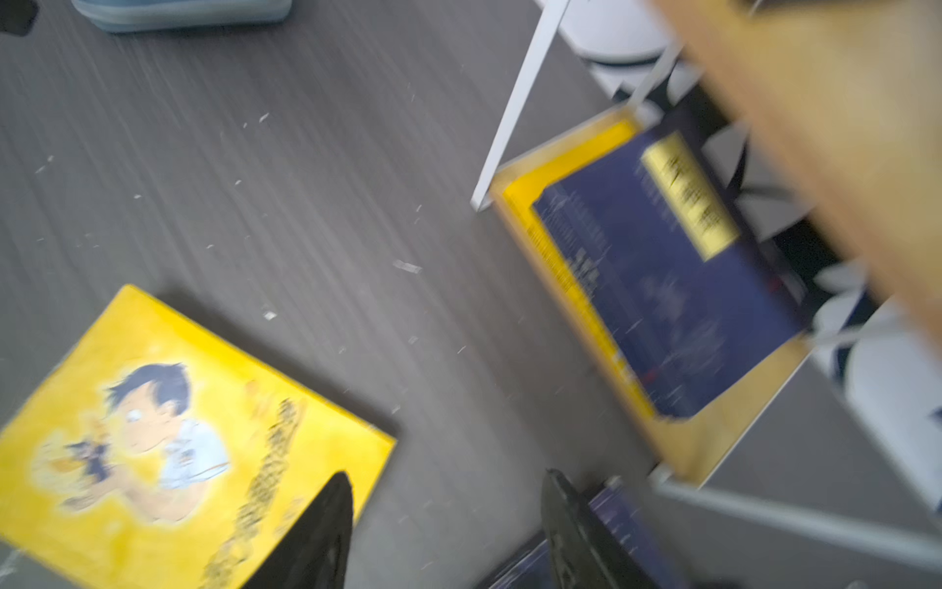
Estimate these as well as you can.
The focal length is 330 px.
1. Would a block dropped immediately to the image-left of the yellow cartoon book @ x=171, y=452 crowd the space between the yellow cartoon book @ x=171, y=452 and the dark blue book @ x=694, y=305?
no
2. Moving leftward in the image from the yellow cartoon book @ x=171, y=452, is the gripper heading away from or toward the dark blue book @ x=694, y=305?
away from
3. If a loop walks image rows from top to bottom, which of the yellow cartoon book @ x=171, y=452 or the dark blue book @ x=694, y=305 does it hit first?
the dark blue book
